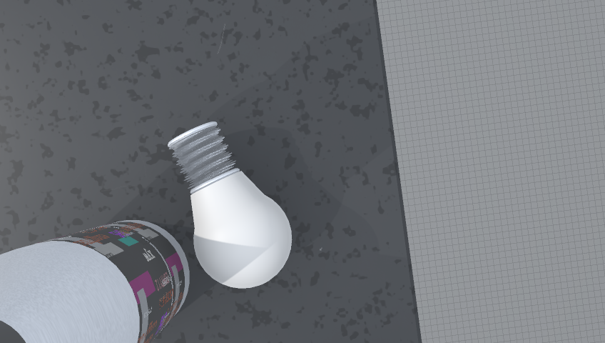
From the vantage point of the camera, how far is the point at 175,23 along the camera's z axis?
351 mm

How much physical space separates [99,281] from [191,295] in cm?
13.2

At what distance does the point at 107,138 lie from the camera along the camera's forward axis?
1.152 ft

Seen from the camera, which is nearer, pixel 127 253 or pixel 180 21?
pixel 127 253

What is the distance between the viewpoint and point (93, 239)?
0.849 ft

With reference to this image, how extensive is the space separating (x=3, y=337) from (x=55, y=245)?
0.058m

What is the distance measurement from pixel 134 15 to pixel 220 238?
0.408ft

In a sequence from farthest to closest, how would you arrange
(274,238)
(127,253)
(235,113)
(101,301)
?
(235,113) > (274,238) > (127,253) > (101,301)

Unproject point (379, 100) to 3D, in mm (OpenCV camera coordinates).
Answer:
(38, -35, 351)

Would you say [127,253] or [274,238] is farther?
[274,238]

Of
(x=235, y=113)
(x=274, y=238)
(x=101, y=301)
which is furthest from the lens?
(x=235, y=113)

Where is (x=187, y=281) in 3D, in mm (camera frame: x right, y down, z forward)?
(-56, 53, 344)

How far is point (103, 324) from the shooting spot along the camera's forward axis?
0.707 ft

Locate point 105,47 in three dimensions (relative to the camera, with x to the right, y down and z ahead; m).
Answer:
(-0.097, -0.061, 0.351)

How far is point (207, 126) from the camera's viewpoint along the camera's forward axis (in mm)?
320

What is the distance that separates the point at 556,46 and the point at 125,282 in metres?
1.034

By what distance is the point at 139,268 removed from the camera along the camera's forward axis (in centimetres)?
26.4

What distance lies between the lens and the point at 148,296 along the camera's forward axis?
25.9 cm

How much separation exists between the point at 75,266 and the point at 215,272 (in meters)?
0.100

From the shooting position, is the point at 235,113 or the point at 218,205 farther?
the point at 235,113

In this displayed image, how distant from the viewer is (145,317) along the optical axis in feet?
0.829

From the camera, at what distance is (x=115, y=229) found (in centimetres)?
29.7
